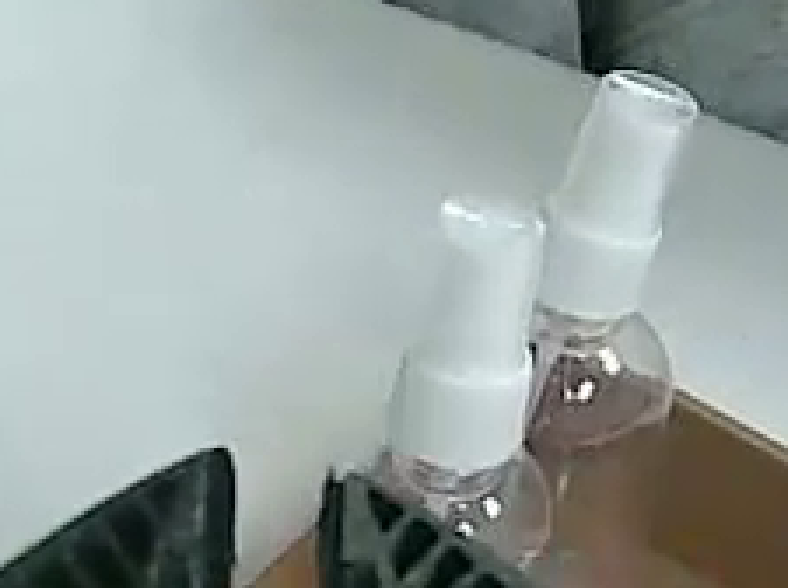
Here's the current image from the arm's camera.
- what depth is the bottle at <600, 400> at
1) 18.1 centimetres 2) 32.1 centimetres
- 2
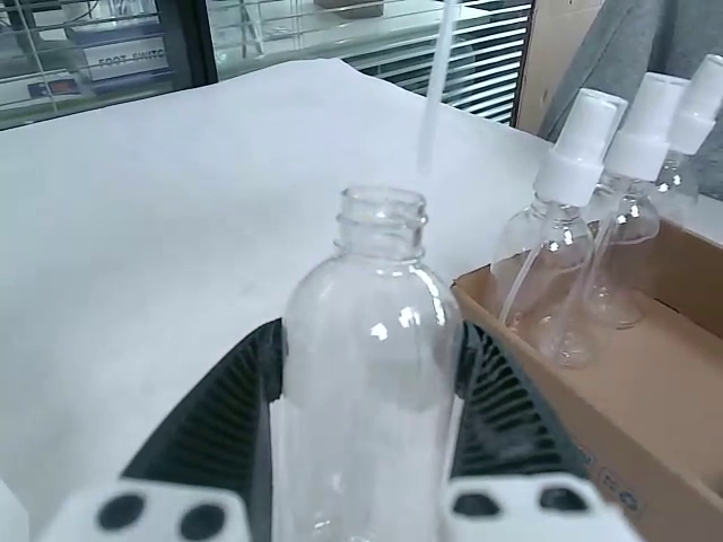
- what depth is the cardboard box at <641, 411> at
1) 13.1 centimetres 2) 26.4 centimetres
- 2
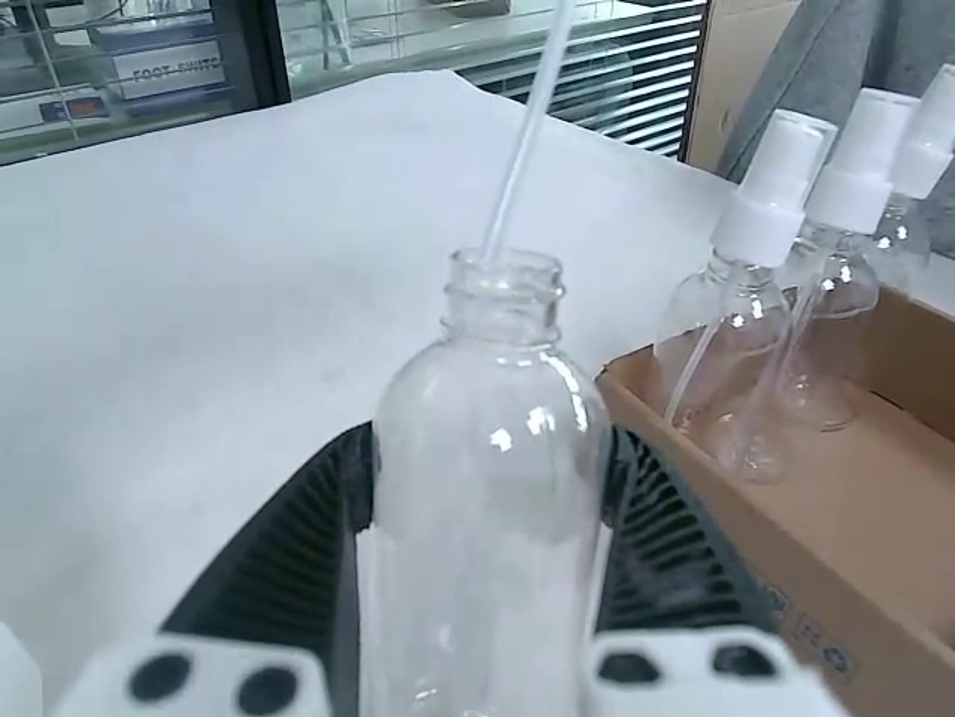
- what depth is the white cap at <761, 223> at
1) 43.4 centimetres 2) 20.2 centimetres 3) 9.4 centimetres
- 2
